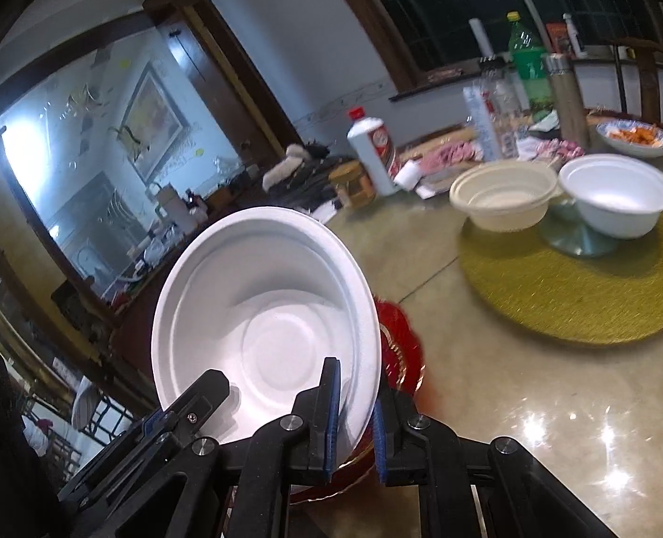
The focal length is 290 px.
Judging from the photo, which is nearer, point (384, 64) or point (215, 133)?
point (384, 64)

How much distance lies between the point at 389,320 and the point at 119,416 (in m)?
2.741

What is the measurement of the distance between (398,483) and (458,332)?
0.241 meters

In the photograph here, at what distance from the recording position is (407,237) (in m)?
0.454

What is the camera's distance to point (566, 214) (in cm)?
26.9

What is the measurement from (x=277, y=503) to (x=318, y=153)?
2.570 ft

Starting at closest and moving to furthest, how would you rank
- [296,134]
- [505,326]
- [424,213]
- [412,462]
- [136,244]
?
[412,462], [505,326], [424,213], [136,244], [296,134]

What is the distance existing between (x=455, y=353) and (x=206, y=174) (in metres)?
1.559

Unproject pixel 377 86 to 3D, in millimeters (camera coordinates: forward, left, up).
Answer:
(1500, -261, 1127)

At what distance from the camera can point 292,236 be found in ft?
0.435

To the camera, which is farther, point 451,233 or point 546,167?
point 451,233

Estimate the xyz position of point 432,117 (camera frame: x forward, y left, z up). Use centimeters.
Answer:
(147.0, -58.0, 91.6)

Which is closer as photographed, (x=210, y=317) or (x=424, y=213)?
(x=210, y=317)

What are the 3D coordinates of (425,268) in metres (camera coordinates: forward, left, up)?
(0.377, -0.126, 0.002)

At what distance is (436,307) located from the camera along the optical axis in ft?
1.034

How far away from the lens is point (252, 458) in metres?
0.060

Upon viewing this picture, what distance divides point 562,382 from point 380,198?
525mm

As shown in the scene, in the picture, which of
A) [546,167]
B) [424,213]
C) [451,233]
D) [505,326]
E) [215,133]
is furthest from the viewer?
[215,133]

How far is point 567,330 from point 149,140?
1.709 metres

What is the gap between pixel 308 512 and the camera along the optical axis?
7.55 inches

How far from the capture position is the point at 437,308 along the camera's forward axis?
31.2 centimetres

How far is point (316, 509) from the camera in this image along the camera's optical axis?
0.193 meters

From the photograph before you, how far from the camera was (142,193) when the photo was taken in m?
1.165
